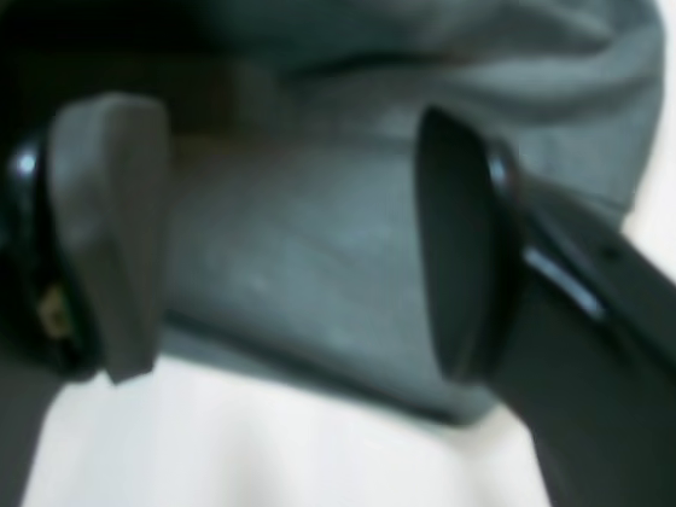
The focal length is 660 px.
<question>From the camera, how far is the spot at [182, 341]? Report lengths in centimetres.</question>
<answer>about 16.2 centimetres</answer>
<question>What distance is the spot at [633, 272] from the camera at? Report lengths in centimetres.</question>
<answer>about 7.7 centimetres</answer>
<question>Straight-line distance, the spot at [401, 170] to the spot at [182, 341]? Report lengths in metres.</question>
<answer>about 0.068 metres</answer>
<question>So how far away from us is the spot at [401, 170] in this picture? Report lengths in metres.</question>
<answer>about 0.167 metres</answer>
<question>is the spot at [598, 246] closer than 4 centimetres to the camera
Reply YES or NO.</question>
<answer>NO</answer>
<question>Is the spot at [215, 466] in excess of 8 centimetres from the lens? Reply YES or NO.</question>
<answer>YES</answer>
